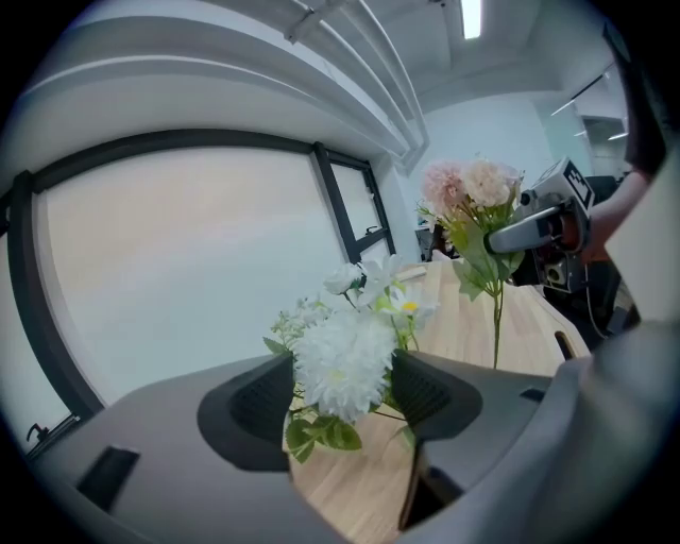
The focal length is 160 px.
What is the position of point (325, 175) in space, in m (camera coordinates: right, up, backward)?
(-0.115, 0.725, -1.090)

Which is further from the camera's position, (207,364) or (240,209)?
(240,209)

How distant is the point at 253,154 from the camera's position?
722 millimetres

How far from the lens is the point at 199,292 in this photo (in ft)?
1.71

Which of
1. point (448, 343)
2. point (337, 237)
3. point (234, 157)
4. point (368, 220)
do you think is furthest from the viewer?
point (368, 220)

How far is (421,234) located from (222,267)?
2325 millimetres

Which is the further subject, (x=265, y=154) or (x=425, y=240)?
(x=425, y=240)

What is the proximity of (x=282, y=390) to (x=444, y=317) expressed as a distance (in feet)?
1.77

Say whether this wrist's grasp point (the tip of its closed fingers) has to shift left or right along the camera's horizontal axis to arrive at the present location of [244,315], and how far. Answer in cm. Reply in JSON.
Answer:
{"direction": "left", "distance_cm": 45.1}

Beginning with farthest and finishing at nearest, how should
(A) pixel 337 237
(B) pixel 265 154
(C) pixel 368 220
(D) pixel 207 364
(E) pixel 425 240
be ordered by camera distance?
(E) pixel 425 240
(C) pixel 368 220
(A) pixel 337 237
(B) pixel 265 154
(D) pixel 207 364

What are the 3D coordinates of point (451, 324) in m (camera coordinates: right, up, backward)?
(0.333, -0.158, -0.419)

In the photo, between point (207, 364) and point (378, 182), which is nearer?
point (207, 364)

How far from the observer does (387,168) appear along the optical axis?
5.236 feet

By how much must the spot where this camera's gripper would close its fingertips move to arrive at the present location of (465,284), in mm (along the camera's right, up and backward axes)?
(124, 41, -34)

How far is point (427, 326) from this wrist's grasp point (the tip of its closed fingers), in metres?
0.44

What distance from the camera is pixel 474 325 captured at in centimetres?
37.4

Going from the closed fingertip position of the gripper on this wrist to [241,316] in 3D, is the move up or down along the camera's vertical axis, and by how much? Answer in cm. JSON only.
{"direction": "down", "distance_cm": 14.5}

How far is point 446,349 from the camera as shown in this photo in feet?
1.14

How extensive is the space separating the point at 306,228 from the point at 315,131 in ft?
2.23

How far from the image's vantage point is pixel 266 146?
752mm

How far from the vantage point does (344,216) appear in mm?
1207

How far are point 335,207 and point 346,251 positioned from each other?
0.35 metres

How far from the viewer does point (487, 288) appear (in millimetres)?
145

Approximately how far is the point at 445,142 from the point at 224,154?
2.88 m

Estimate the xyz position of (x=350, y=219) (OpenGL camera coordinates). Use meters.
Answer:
(0.079, 0.471, -1.372)

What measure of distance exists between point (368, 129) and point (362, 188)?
23.97 inches

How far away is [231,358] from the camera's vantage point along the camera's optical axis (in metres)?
0.58
